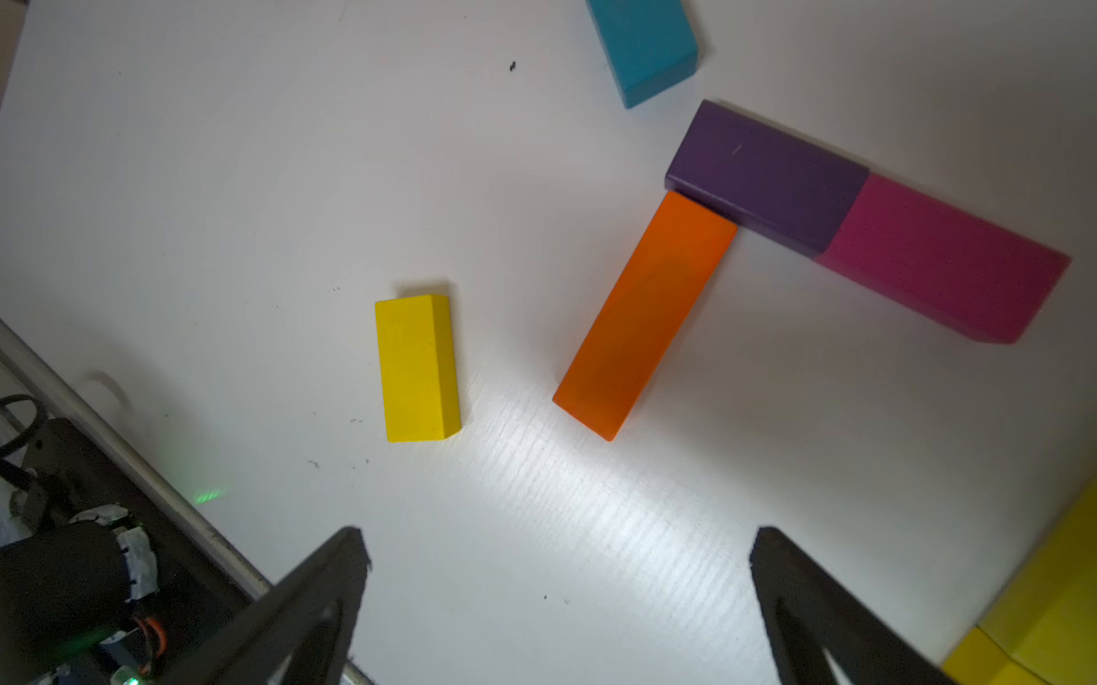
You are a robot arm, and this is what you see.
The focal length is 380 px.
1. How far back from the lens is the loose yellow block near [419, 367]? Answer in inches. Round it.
About 7 in
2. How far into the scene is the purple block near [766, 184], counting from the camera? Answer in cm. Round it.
About 13 cm
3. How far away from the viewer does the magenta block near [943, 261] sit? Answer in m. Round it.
About 0.12 m
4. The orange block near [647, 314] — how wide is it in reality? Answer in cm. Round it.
About 3 cm
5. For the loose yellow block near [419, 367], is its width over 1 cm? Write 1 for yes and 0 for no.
1
